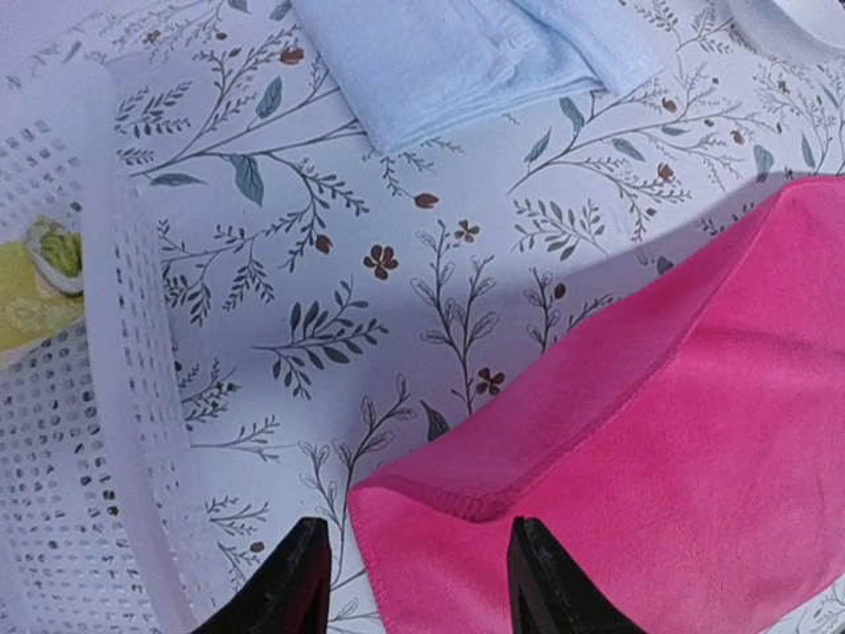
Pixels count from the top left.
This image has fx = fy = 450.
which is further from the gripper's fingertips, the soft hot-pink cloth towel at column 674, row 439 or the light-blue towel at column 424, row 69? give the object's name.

light-blue towel

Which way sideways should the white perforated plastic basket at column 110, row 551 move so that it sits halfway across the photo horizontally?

right

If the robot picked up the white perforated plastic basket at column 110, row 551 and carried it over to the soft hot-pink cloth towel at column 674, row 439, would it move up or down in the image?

up

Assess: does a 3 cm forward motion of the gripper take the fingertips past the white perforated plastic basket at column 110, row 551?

No

